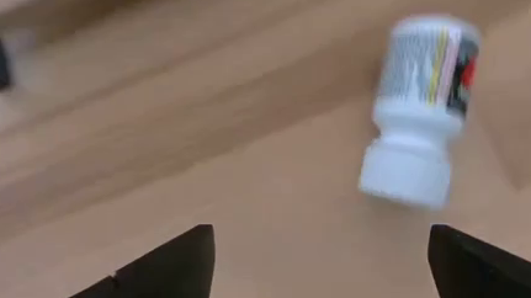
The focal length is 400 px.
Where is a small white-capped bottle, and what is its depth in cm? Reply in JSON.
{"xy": [433, 52], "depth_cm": 15.1}
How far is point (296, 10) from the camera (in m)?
0.188
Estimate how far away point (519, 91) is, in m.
0.174
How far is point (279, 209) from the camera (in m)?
0.182
